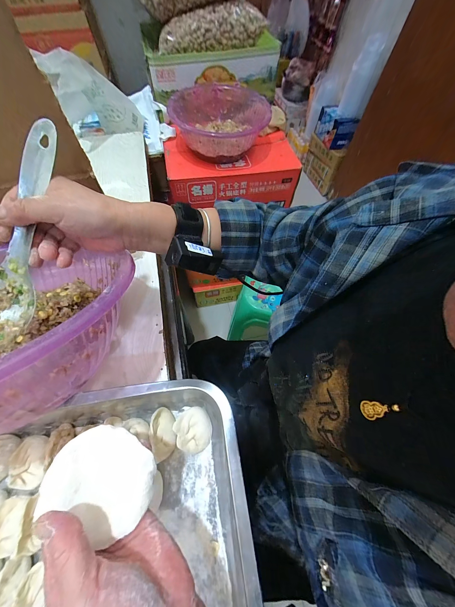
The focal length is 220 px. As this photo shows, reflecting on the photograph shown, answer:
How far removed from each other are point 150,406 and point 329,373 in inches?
8.82

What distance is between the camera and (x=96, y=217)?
0.217 meters

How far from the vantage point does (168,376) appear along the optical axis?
1.093ft

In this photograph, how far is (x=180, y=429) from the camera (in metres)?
0.274

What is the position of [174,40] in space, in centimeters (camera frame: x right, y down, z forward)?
(-16.1, -80.2, 67.8)

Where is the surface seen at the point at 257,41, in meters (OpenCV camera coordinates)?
(0.091, -0.800, 0.681)

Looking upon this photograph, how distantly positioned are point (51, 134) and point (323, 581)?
0.421 meters

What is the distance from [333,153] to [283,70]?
0.873m

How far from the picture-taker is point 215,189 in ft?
2.379

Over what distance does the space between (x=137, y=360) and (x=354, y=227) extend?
33.0cm

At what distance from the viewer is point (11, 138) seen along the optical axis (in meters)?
0.259

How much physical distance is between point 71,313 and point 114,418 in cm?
15.5

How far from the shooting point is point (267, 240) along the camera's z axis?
0.997ft

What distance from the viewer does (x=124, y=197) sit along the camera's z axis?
1.831ft

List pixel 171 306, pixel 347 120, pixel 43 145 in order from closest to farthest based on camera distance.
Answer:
1. pixel 43 145
2. pixel 171 306
3. pixel 347 120

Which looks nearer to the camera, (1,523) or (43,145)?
(43,145)

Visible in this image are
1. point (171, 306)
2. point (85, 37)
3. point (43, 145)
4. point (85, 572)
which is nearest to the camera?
point (85, 572)

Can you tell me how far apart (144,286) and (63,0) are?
920 mm

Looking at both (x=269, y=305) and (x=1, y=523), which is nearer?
(x=1, y=523)

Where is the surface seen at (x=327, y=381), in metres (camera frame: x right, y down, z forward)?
(0.095, 0.074, 0.213)

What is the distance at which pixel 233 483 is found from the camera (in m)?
0.218

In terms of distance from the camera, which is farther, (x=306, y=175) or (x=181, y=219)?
(x=306, y=175)

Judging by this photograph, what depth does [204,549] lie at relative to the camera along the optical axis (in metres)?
0.242
